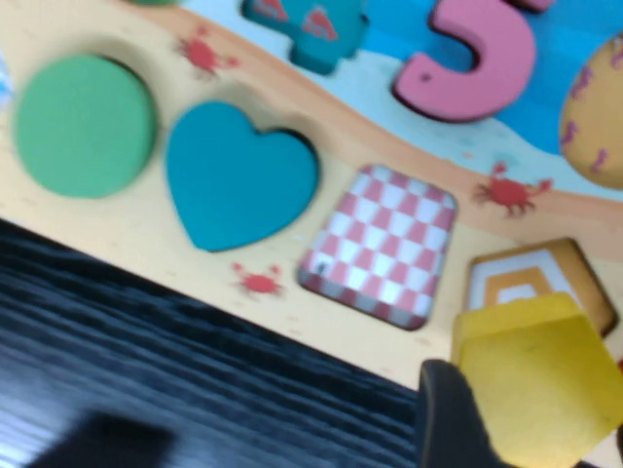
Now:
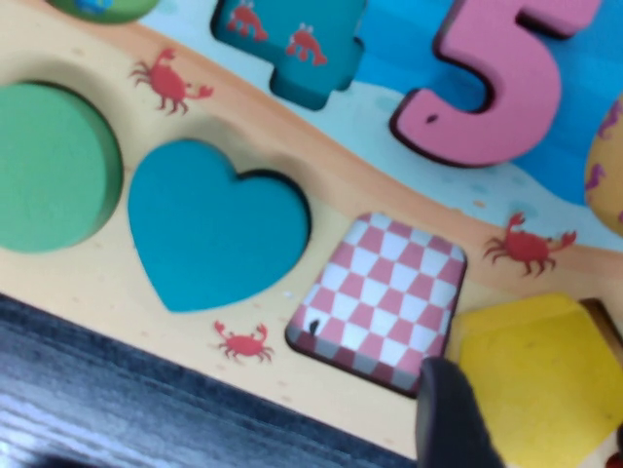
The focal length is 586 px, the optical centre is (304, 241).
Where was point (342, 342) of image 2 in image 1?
[345, 283]
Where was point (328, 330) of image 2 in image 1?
[333, 272]
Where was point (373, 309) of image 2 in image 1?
[373, 253]
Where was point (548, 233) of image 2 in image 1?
[528, 180]
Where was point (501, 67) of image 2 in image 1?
[483, 33]
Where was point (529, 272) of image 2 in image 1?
[511, 214]
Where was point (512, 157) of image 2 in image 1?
[495, 110]
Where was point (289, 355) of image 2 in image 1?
[299, 293]
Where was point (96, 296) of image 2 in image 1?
[132, 240]
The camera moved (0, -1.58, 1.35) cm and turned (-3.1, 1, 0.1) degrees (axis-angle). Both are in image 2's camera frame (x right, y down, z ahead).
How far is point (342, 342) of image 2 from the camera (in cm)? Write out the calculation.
Same point in image 1: (345, 283)
Lens distortion: small
Without the rotation = (345, 283) rotated by (3.1, -1, -0.1) degrees = (335, 251)
Shift in y = 251 - 342 = -91 px
Pixels from centre = 251 - 241 = 10 px
Depth = (focal length * move down - pixels from centre * move ahead) / shift = (586 * (-1.58) - 10 * 1.35) / (-91) = (-925.88 - 13.5) / (-91) = -939.38 / (-91) = 10.3 cm
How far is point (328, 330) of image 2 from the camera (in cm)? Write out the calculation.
Same point in image 1: (333, 272)
Lens distortion: small
Without the rotation = (333, 272) rotated by (3.1, -1, -0.1) degrees = (323, 240)
Shift in y = 240 - 330 = -90 px
Pixels from centre = 240 - 241 = -1 px
Depth = (focal length * move down - pixels from centre * move ahead) / shift = (586 * (-1.58) - (-1) * 1.35) / (-90) = (-925.88 - (-1.35)) / (-90) = -924.53 / (-90) = 10.3 cm
